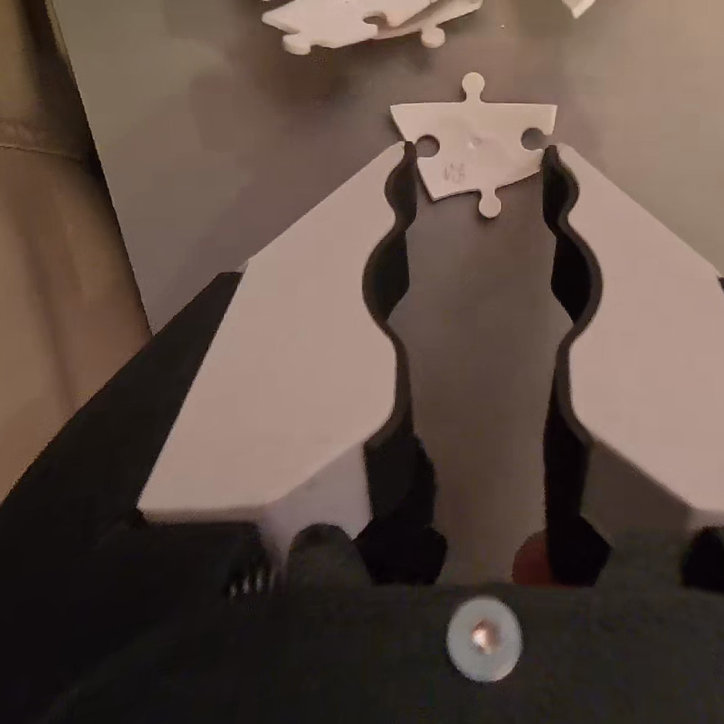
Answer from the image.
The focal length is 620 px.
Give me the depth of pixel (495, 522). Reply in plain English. From the lens, pixel (495, 522) is about 0.161 meters away.
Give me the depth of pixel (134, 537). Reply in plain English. From the lens, pixel (134, 537) is about 0.072 meters away.
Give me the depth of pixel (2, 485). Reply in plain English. From the lens, pixel (2, 485) is about 0.177 meters away.
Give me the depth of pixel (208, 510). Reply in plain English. From the lens, pixel (208, 510) is about 0.072 meters away.
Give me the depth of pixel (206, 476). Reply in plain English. From the lens, pixel (206, 476) is about 0.075 meters away.
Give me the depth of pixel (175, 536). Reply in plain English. From the lens, pixel (175, 536) is about 0.071 meters away.
